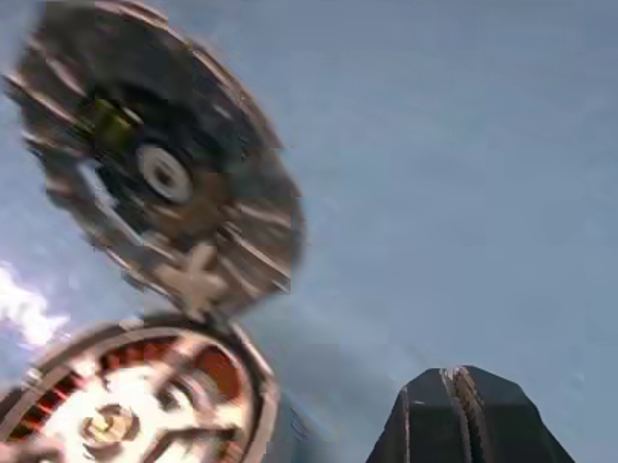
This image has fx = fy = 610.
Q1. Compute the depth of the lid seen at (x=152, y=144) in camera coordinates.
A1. 16.5 cm

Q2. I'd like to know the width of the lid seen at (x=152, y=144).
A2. 9.2 cm

